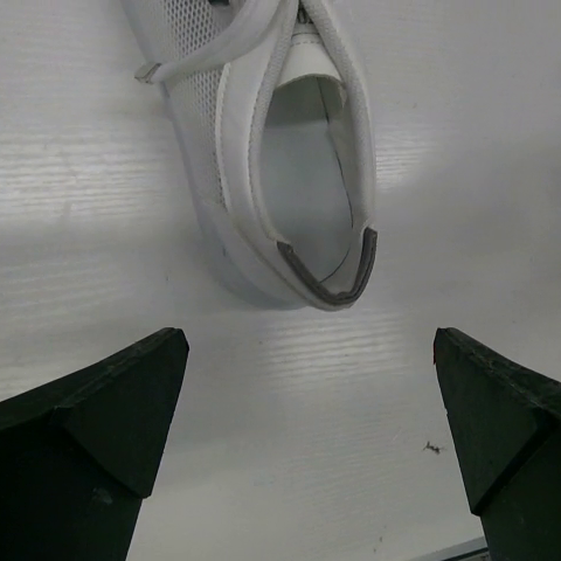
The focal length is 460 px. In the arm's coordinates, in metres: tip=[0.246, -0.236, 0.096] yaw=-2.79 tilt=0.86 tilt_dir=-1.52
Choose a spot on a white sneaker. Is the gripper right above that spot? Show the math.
White sneaker: at (260, 76)
Going straight down, the gripper lands at: (260, 306)
Error right in the image ~ -0.013 m
Error up in the image ~ 0.085 m
Image right, in the arm's axes = (cos(yaw), sin(yaw)) = (cos(-2.79), sin(-2.79)) = (-0.939, -0.344)
Image up, in the arm's axes = (-sin(yaw), cos(yaw)) = (0.344, -0.939)
Move = error right * image right + error up * image up = -0.013 * (-0.939, -0.344) + 0.085 * (0.344, -0.939) = (0.041, -0.075) m
Target = tip + move = (0.246, -0.236) + (0.041, -0.075) = (0.287, -0.311) m
Distance to move = sqrt(0.041**2 + (-0.075)**2) = 0.085 m
Lined up (within 0.02 m)? 0.085 >= 0.02, so no
